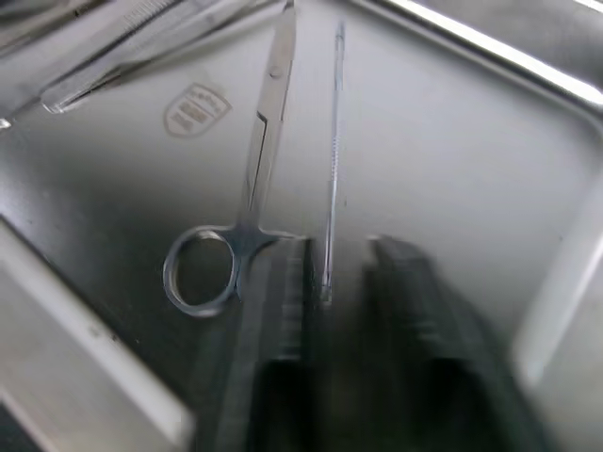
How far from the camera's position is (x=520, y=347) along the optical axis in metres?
0.095

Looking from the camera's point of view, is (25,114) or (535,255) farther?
(25,114)

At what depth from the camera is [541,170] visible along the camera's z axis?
11.3 cm

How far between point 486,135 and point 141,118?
0.117m

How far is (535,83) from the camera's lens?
12.5cm

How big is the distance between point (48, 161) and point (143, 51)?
0.173 feet

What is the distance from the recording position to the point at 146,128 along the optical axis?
0.126 m

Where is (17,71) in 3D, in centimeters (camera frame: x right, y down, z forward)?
(-10.8, -5.8, 13.9)

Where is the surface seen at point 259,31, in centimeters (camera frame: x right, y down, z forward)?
(-1.6, -7.3, 13.8)

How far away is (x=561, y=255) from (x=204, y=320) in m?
0.100

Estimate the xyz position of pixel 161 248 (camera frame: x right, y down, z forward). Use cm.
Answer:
(-4.1, 0.7, 10.8)

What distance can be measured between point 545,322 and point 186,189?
10.9cm

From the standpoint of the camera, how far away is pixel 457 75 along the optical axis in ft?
0.418

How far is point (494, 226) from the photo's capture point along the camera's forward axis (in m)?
0.106

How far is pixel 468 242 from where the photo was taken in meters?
0.104

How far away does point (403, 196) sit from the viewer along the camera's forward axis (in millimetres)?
111

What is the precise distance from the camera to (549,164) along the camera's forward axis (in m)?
0.114

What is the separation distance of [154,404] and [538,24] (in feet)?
0.569

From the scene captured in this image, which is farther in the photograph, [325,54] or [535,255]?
[325,54]

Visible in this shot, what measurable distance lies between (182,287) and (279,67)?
0.084 meters

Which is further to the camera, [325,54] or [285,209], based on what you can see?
[325,54]
